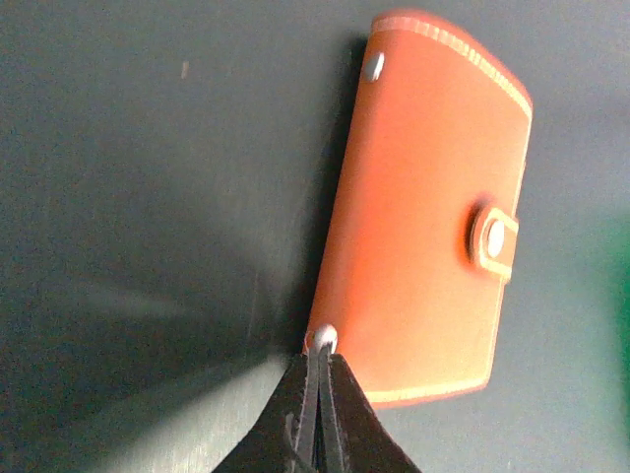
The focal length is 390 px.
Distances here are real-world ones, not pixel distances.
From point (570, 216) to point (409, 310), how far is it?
169 millimetres

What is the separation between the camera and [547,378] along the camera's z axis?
220mm

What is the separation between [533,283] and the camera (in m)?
0.196

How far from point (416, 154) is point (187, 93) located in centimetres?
5.9

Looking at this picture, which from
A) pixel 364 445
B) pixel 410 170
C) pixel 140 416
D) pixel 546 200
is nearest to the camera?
pixel 364 445

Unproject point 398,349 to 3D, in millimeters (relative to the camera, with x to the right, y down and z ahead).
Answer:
(22, 29, 103)

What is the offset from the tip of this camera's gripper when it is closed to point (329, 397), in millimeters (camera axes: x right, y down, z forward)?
(2, -5, -26)

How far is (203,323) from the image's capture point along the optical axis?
0.090 meters

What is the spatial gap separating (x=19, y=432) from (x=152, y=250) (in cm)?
4.0

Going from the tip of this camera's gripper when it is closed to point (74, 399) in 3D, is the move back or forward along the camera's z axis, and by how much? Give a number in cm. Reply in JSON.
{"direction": "back", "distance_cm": 2.1}

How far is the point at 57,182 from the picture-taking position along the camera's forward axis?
7.0 centimetres

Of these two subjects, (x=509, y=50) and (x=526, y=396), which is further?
(x=526, y=396)

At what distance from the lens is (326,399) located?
70mm

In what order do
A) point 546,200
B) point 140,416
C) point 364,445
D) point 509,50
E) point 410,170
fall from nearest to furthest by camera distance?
point 364,445
point 140,416
point 410,170
point 509,50
point 546,200

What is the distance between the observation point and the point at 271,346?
4.00 inches

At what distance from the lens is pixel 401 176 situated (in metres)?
0.101

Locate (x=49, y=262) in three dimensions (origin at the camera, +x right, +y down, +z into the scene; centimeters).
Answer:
(-4.9, 0.4, 7.0)

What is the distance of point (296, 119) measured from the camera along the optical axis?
10.0cm

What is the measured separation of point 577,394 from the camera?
0.254 meters

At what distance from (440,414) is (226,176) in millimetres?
128

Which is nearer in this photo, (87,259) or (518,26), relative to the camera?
(87,259)

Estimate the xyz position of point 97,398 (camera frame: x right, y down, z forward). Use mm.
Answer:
(-44, 32, 77)

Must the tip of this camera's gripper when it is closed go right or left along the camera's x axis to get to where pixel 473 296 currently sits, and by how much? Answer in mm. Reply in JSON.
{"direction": "right", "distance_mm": 50}

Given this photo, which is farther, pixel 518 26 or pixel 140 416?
pixel 518 26

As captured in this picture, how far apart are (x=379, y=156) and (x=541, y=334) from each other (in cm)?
17.0

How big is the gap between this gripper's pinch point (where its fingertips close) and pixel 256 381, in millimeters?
17

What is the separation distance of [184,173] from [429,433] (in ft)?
0.441
